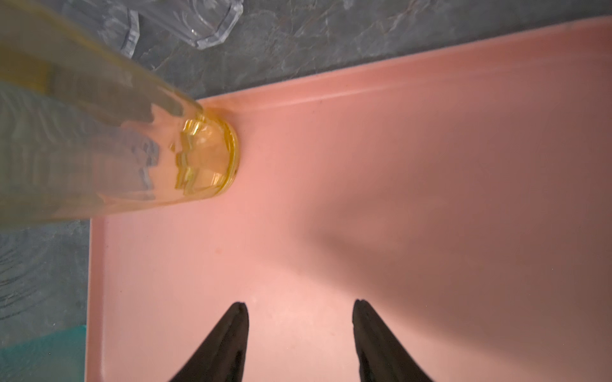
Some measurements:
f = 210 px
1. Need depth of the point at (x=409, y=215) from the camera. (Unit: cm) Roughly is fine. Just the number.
11
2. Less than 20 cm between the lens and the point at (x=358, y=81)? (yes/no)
yes
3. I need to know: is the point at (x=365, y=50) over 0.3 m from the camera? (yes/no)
no
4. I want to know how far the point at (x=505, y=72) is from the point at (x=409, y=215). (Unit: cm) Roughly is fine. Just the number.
7
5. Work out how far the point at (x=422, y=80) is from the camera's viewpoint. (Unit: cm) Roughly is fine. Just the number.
11
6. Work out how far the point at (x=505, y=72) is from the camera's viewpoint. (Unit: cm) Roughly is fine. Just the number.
10
